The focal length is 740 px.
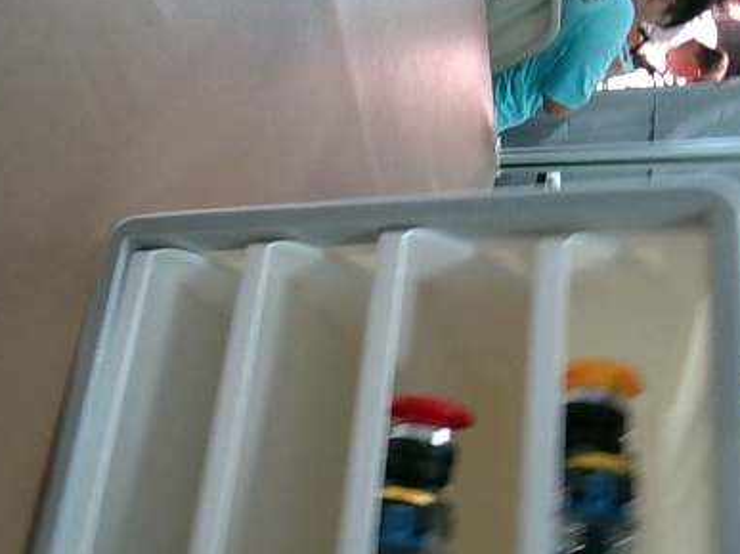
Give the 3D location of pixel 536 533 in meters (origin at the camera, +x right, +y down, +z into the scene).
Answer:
(0.062, 0.096, 0.272)

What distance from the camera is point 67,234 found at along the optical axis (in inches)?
14.07

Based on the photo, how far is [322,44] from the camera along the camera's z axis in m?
0.68

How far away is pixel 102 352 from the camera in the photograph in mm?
364

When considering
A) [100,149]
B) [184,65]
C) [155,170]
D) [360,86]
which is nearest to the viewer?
[100,149]

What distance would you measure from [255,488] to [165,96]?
23.8cm

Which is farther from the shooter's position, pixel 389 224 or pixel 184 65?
pixel 184 65

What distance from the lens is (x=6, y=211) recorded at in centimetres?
32.0

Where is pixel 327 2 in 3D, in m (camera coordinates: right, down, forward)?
(-0.039, -0.246, 0.685)

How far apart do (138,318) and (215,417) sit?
8.0cm

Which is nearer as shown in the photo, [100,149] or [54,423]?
[54,423]

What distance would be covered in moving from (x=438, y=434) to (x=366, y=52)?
56.8 cm

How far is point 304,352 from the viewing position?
36.0cm

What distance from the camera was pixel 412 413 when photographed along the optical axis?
30.7 cm

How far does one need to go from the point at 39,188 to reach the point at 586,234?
24.5 centimetres

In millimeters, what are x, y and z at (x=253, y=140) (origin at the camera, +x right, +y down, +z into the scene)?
(-85, -99, 546)

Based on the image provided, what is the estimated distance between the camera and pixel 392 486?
297mm

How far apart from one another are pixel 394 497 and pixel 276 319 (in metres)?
0.11

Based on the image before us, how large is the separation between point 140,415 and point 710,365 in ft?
0.87

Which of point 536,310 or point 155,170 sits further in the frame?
point 155,170

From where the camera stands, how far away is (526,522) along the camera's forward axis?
0.28 meters

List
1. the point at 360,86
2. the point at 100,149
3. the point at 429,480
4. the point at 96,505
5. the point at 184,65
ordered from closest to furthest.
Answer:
the point at 429,480, the point at 96,505, the point at 100,149, the point at 184,65, the point at 360,86

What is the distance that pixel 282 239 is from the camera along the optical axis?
35.8 cm
